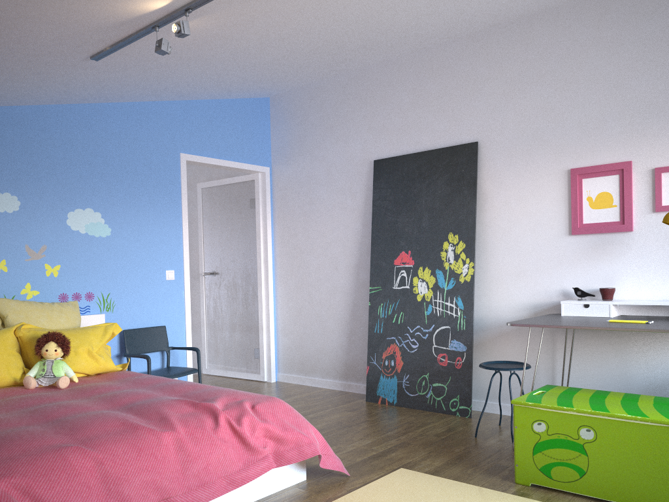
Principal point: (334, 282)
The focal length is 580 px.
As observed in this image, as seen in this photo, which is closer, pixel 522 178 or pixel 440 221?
pixel 522 178

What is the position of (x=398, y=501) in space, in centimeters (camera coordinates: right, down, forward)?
(30, 101, 269)

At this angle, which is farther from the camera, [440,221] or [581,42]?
[440,221]

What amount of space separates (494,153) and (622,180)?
0.92m

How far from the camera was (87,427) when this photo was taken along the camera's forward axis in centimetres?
240

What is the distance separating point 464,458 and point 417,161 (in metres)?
2.37

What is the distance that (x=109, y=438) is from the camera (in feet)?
7.64

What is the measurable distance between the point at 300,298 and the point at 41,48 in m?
3.25

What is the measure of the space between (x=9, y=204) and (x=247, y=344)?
2.64 metres

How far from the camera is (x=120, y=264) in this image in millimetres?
4526

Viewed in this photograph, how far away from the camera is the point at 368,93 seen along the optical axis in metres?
4.95

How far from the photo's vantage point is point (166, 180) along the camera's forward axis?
15.9ft

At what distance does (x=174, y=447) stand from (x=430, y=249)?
8.71ft

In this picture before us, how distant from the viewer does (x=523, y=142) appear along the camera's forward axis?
408cm

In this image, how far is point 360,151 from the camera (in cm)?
502

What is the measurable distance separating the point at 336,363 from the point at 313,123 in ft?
7.30

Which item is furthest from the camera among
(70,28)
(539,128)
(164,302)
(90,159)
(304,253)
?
(304,253)

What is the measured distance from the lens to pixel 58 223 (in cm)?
417

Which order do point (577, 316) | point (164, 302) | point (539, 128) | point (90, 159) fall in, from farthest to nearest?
point (164, 302), point (90, 159), point (539, 128), point (577, 316)

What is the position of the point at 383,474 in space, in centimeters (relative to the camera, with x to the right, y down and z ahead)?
(26, 101, 305)

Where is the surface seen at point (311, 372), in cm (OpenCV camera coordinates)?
(-22, 85, 549)

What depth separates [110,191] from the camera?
14.7ft

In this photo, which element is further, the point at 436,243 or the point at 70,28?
the point at 436,243
